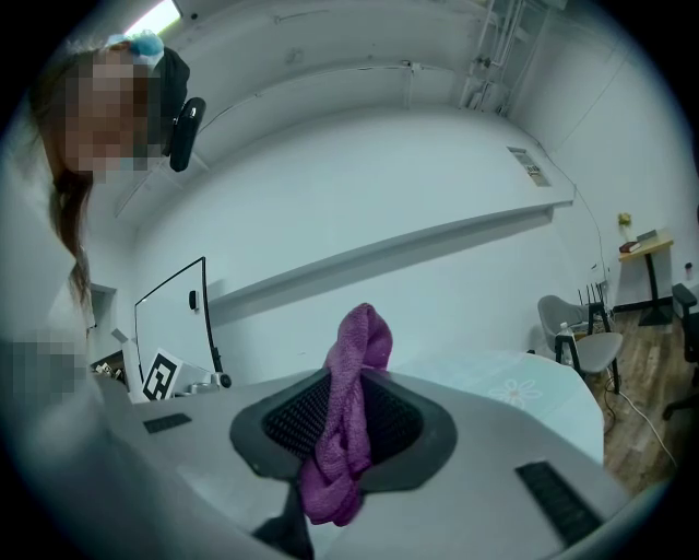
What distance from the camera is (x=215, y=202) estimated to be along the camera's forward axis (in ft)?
3.589

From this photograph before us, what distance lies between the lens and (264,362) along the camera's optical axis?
0.958 m

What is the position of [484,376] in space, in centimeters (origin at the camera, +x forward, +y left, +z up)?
(43.8, -47.7, -32.5)

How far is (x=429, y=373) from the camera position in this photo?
0.655 m

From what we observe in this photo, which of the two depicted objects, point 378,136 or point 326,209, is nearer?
point 326,209

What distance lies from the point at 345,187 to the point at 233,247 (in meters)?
0.863

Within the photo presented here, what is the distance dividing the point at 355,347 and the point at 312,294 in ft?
3.103

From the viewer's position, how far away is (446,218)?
0.899 meters

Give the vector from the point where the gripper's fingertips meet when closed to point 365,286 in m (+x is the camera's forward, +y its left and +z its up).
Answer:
(0.896, -0.106, 0.044)

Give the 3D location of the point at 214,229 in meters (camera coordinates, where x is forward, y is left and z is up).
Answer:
(1.034, 1.043, 0.431)

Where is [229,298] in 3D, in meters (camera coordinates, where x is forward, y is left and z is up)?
(0.979, 0.812, -0.091)

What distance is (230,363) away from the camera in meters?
0.969

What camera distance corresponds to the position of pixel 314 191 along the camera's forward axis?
1.008 metres

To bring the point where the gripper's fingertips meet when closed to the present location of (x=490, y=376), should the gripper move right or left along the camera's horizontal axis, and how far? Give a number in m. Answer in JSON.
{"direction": "right", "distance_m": 0.495}

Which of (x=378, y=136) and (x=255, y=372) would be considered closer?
(x=255, y=372)

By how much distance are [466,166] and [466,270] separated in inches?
33.62

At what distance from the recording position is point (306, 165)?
1.070 metres

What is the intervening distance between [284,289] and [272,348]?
0.394m

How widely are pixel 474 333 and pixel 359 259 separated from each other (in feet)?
2.909

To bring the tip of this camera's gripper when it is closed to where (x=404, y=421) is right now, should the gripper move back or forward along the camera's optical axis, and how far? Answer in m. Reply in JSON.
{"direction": "back", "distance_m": 0.046}

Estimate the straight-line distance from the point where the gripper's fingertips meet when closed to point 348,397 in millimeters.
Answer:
25

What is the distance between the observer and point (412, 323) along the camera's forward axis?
3.073ft

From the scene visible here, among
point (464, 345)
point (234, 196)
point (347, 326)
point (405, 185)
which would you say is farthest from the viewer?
point (234, 196)

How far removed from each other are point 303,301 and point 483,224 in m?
1.410

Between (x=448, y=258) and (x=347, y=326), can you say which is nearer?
(x=347, y=326)

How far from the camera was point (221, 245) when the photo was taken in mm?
996

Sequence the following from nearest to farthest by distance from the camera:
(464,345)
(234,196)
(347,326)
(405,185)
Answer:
(347,326), (464,345), (405,185), (234,196)
